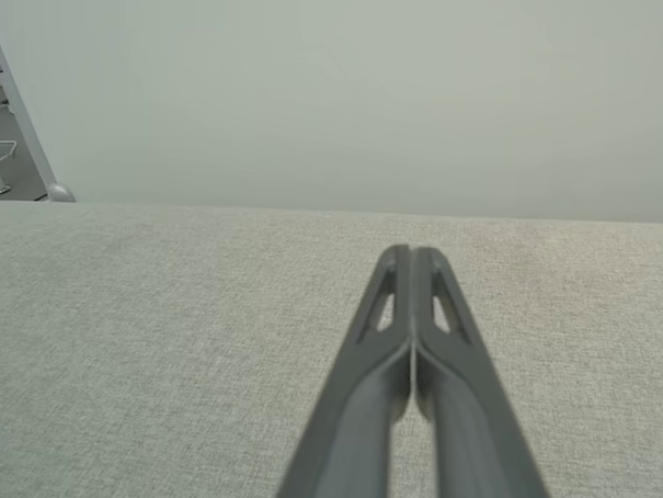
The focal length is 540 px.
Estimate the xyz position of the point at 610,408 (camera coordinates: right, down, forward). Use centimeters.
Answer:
(13.3, 7.6, 24.8)

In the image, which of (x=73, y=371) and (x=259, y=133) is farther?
(x=259, y=133)

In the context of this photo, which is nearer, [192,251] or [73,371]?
[73,371]

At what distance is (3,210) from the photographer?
511 mm

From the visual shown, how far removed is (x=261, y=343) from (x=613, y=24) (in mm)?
429

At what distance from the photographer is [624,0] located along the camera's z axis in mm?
449

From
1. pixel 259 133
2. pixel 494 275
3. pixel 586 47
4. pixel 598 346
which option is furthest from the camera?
pixel 259 133

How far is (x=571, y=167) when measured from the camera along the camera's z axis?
0.56 m

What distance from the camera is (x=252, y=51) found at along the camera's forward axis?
0.60 meters

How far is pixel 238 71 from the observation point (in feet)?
2.04

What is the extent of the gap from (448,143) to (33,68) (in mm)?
541

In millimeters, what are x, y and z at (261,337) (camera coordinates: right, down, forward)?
(-38, 48, 306)

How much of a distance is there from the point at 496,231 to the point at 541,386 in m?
0.15

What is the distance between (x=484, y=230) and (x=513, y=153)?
0.21m

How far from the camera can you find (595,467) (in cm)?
22.5

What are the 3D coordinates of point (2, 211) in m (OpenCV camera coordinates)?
(-0.290, -0.035, 0.507)

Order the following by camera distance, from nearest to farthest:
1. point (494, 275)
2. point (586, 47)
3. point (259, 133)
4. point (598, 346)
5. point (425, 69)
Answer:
point (598, 346), point (494, 275), point (586, 47), point (425, 69), point (259, 133)

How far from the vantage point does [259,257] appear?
1.240ft

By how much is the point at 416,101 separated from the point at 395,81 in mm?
32

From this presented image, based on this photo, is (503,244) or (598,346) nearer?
(598,346)

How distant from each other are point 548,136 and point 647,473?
0.40 m

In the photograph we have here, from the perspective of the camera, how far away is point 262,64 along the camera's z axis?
1.986 feet

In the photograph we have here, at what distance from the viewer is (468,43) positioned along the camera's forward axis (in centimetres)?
51.7
